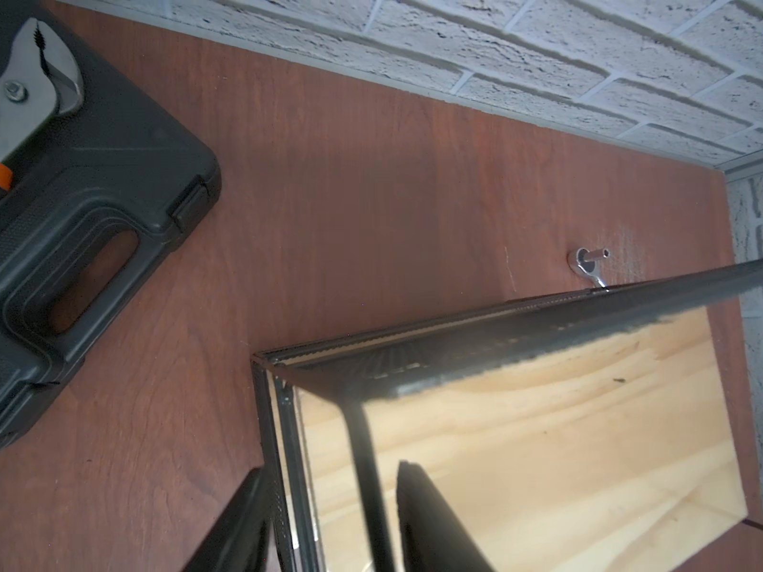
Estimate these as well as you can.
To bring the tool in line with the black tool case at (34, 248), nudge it left.
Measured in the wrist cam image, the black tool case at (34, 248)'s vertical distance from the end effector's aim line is 2cm up.
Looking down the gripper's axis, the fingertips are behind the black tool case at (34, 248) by 12cm.
